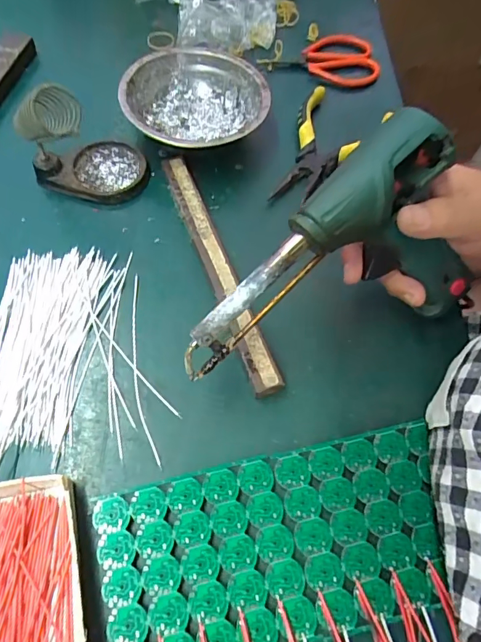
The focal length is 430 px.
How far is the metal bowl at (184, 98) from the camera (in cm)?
39.3
